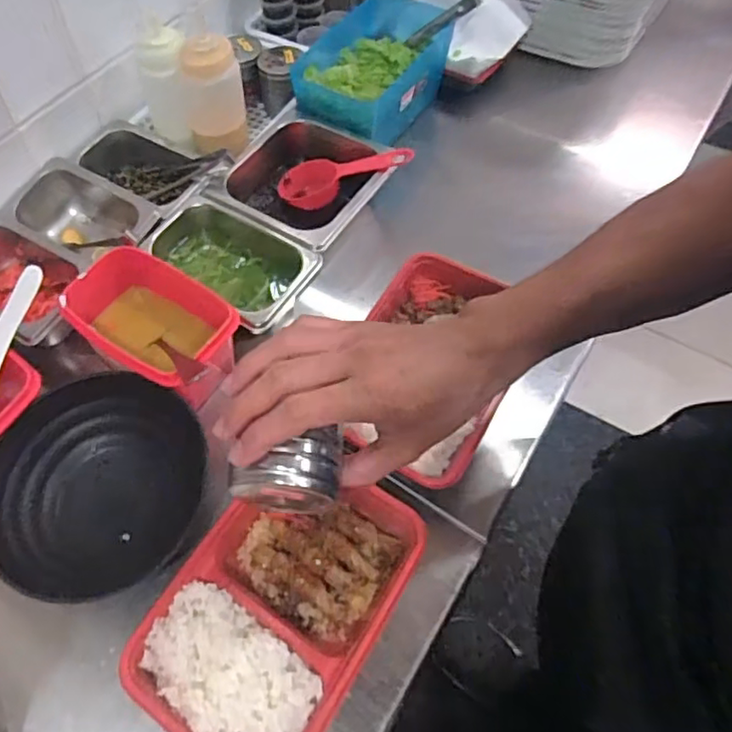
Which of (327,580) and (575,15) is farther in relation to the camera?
(575,15)

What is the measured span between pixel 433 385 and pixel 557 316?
0.295ft

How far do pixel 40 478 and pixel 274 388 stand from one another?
29.2cm

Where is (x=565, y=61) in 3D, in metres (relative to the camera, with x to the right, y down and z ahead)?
(0.268, -0.422, 0.861)

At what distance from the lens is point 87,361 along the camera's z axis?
647mm

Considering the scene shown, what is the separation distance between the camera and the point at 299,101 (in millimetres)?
719

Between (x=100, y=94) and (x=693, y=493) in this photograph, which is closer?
(x=693, y=493)

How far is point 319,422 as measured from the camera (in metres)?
0.33

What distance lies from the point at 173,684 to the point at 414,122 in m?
0.66

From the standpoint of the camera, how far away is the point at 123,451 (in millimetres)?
547

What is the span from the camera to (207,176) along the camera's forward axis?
2.153 ft

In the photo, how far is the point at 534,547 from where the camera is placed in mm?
1298

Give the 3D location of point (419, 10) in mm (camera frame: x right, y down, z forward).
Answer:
(69, -480, 807)

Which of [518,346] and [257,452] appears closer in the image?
[257,452]

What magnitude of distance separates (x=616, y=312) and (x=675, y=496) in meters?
0.15

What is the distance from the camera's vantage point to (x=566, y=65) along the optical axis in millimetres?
864

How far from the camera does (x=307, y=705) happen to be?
1.486 ft

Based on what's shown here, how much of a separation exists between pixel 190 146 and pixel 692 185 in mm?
530

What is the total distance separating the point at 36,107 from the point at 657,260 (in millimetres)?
647

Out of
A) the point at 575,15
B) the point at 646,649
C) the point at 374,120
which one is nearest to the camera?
the point at 646,649

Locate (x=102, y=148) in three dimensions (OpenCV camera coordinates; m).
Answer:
(-0.327, -0.270, 0.708)

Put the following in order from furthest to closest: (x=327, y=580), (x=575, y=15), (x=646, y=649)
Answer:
1. (x=575, y=15)
2. (x=327, y=580)
3. (x=646, y=649)

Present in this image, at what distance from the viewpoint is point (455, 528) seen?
1.839 ft
